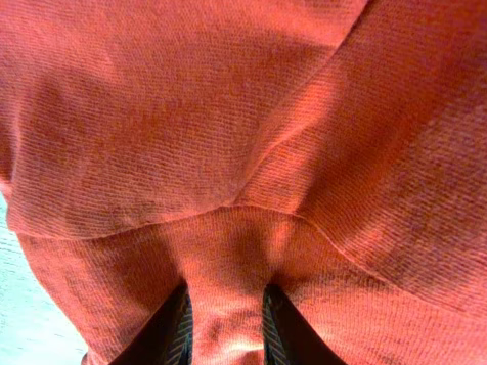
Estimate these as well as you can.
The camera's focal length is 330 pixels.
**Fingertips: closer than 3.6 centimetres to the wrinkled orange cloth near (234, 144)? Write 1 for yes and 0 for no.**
0

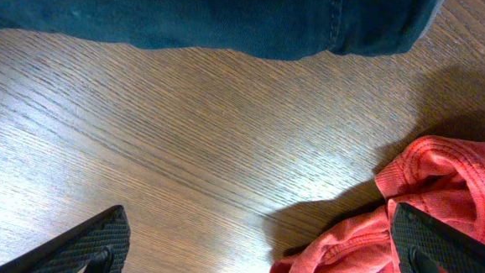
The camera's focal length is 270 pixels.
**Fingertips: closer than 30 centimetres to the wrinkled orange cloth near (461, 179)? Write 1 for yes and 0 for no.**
1

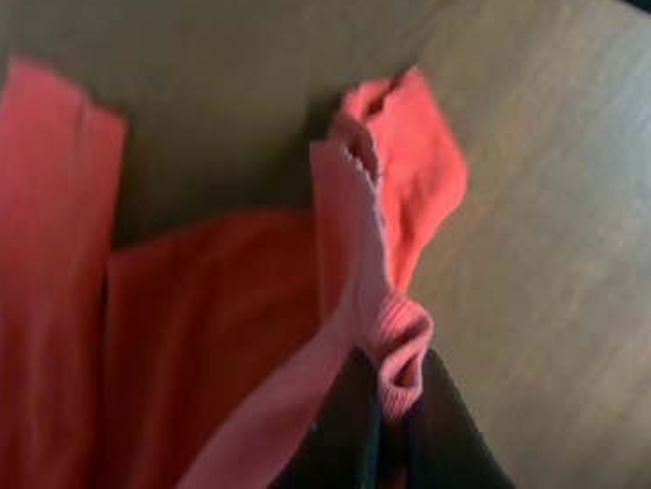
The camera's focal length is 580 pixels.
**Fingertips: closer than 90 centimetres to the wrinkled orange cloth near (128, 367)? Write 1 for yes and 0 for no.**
1

